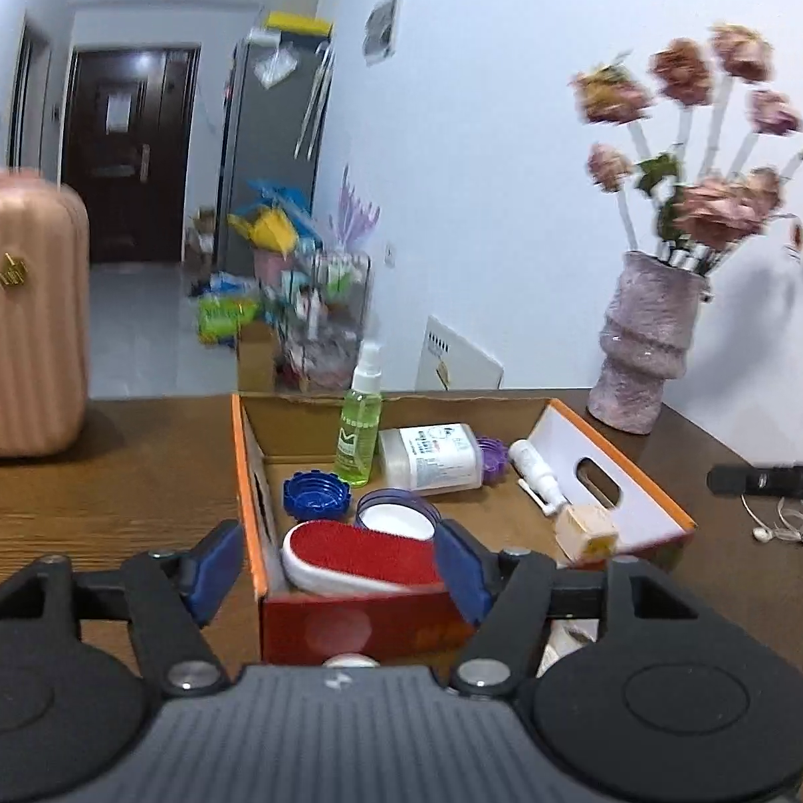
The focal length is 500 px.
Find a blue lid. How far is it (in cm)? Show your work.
Pixel: (311, 492)
Endpoints: (283, 496), (350, 493)
Size in pixels = √((350 - 283)² + (496 - 493)²) = 67 px
Physical size ≈ 5.4 cm
Depth = focal length × physical size / size in pixels = 500 × 5.4 / 67 = 40.3 cm
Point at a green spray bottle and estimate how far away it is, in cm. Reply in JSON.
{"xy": [359, 417], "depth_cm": 40.5}
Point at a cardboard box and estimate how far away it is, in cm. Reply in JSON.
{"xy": [285, 435], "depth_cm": 44.1}
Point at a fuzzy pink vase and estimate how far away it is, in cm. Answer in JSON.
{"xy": [647, 334], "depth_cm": 54.7}
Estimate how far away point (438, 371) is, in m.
1.542
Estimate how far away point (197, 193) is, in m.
4.165
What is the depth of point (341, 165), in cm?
237.0
